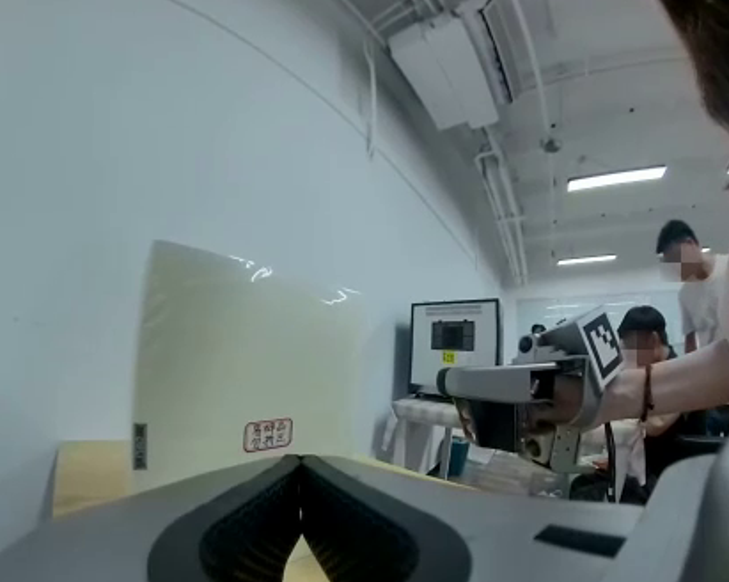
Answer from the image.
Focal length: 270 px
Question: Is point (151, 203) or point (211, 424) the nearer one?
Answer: The closer one is point (211, 424).

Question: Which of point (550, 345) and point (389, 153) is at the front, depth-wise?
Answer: Point (550, 345).

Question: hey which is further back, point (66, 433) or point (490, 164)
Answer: Probably point (490, 164).

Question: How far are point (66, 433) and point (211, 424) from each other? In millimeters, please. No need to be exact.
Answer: I'd say 505 mm.

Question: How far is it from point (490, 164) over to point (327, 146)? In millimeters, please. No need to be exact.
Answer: Straight line: 2093 mm.

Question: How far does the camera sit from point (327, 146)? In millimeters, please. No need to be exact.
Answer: I'd estimate 1094 mm.

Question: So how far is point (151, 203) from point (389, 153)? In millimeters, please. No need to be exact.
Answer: Around 1422 mm.

